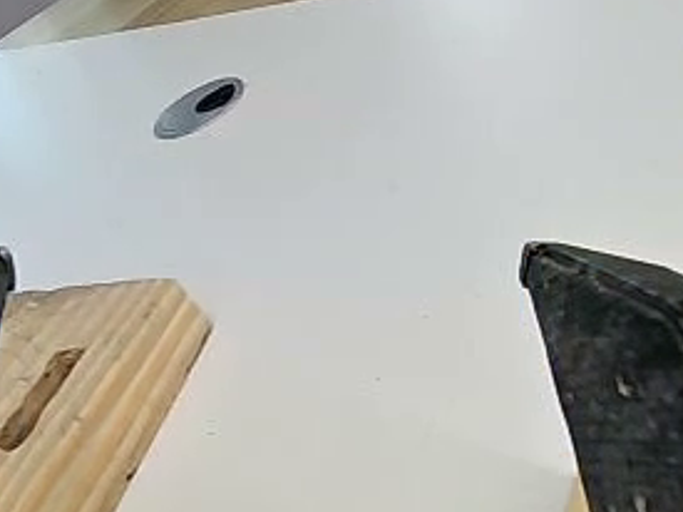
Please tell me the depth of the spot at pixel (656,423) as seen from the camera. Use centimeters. About 7 cm.
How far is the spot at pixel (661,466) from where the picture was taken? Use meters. About 0.07 m.
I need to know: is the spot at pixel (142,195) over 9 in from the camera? Yes.
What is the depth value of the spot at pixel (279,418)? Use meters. About 0.21 m.
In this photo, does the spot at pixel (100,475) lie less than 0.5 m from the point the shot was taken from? Yes.
